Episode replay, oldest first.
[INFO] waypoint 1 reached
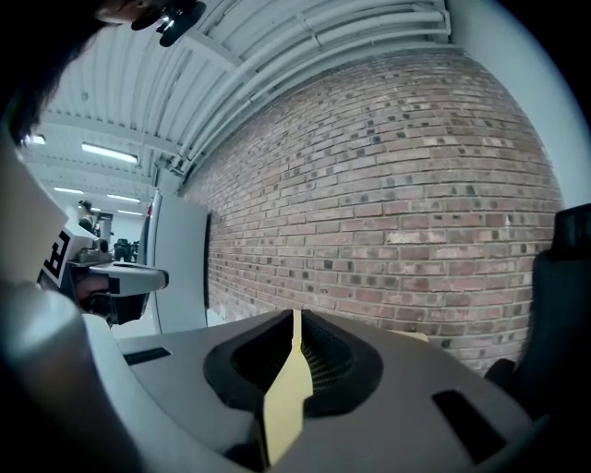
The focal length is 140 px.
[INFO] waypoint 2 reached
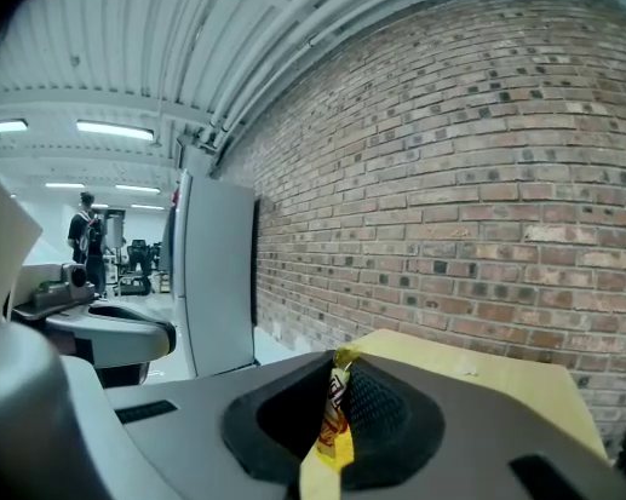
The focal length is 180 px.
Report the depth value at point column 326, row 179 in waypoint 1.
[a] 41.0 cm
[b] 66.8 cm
[b]

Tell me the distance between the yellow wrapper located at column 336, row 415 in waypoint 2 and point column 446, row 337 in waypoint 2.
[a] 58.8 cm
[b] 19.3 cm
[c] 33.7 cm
[a]

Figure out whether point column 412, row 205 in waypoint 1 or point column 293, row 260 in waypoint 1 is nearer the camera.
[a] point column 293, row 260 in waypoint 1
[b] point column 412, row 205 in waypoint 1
[b]

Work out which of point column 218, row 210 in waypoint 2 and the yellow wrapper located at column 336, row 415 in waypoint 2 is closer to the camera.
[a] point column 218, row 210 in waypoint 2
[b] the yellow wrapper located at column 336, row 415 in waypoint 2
[b]

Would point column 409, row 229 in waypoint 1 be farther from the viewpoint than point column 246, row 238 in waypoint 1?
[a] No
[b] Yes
[a]

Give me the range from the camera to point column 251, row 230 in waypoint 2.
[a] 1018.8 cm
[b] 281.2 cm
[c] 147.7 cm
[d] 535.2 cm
[c]

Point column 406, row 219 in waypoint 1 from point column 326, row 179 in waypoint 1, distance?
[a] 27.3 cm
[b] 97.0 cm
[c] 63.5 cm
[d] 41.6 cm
[d]

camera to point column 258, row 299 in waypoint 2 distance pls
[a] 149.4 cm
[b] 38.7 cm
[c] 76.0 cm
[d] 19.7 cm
[a]

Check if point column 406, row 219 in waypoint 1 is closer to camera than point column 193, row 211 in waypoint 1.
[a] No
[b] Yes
[b]

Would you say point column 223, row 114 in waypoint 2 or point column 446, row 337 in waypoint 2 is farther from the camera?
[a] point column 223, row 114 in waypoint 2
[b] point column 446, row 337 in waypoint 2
[a]

